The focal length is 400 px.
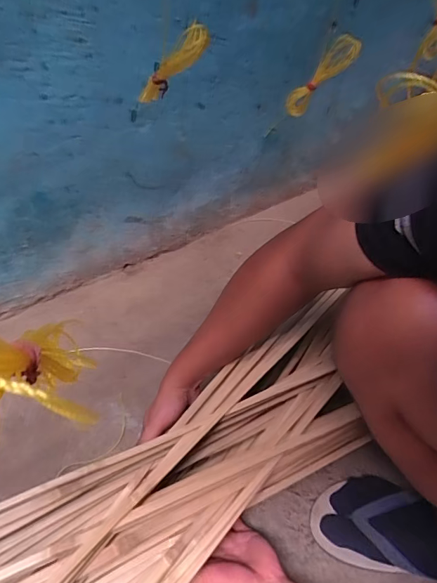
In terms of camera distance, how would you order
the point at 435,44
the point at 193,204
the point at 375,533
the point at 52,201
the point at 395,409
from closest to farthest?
the point at 395,409, the point at 435,44, the point at 375,533, the point at 52,201, the point at 193,204

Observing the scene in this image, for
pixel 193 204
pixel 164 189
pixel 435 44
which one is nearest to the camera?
pixel 435 44

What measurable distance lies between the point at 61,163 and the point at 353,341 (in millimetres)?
497

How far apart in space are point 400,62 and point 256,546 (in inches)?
39.03

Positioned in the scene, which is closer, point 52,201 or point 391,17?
point 52,201

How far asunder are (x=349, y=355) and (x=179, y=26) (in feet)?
1.652

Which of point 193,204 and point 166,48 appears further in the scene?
point 193,204

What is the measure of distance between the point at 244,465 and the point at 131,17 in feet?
1.852

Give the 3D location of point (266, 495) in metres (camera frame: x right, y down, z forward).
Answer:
(0.060, 0.255, 0.505)

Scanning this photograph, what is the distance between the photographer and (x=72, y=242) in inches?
28.40

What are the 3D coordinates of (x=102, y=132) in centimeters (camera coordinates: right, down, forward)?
(-17.3, -23.8, 60.4)

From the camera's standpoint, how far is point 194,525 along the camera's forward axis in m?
0.434

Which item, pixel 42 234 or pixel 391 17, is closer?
pixel 42 234

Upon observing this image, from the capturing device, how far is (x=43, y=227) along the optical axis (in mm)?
662

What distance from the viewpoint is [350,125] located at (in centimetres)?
95.9

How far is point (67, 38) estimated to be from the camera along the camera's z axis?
48.6cm

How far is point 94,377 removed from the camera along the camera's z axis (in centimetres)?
69.3

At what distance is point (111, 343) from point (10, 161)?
338mm

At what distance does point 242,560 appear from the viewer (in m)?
0.480

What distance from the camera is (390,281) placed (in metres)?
0.309

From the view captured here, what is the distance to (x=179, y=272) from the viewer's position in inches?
33.88

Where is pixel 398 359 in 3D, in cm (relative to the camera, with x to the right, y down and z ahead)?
(13.3, 5.1, 29.9)

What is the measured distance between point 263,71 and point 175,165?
22.4 cm
